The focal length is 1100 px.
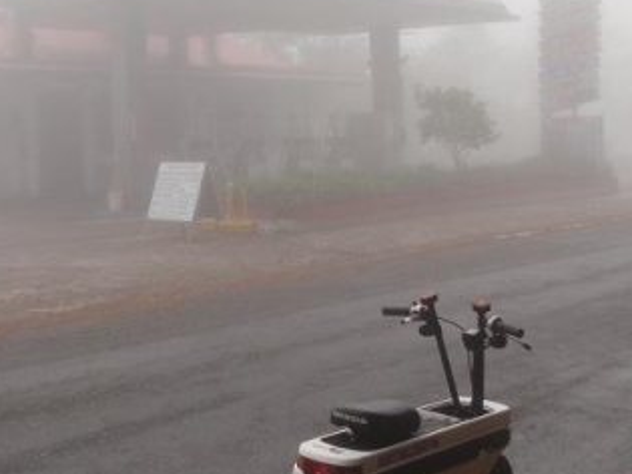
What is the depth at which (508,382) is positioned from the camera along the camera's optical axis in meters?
9.05

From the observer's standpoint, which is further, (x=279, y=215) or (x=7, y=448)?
(x=279, y=215)

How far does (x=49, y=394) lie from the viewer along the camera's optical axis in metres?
8.67

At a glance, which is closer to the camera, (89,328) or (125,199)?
(89,328)

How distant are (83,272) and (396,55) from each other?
18029mm

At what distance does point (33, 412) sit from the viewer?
26.6ft

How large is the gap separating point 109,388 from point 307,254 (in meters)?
9.65

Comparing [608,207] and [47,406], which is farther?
[608,207]

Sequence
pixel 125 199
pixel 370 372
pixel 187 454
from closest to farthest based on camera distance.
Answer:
1. pixel 187 454
2. pixel 370 372
3. pixel 125 199

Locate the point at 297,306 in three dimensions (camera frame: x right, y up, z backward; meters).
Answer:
(-0.21, -0.82, -13.04)

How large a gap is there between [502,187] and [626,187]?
9617 millimetres

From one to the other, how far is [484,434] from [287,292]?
9006 millimetres

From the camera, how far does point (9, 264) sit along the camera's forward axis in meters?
16.8

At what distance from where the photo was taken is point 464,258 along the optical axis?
17.6m

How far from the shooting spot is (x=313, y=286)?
14730mm

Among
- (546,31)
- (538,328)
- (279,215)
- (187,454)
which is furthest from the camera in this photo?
(546,31)

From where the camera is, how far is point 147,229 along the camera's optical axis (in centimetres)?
2098

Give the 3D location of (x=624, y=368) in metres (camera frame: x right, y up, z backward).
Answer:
(2.70, -1.15, -9.63)

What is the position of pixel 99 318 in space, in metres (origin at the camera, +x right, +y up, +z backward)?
(-2.43, -0.91, -12.33)

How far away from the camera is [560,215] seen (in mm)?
24685

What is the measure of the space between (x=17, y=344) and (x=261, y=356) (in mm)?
2524

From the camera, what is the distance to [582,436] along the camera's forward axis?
7556 millimetres

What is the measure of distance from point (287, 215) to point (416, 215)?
3.77m
